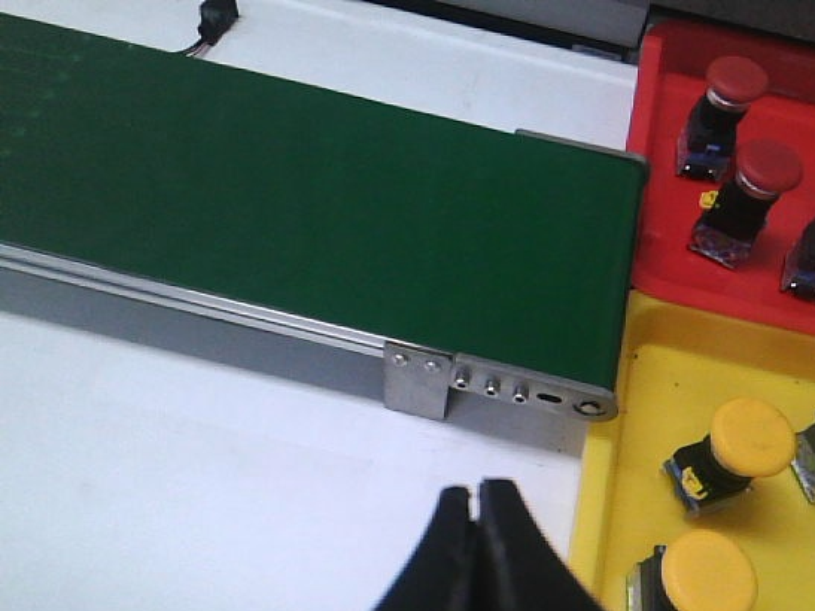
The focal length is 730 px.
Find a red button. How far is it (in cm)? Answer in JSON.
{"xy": [736, 78], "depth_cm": 44.9}
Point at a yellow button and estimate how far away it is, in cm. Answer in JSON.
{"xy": [709, 581], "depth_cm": 29.1}
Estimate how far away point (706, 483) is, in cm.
35.1
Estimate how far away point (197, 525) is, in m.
0.357
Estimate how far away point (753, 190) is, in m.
0.416
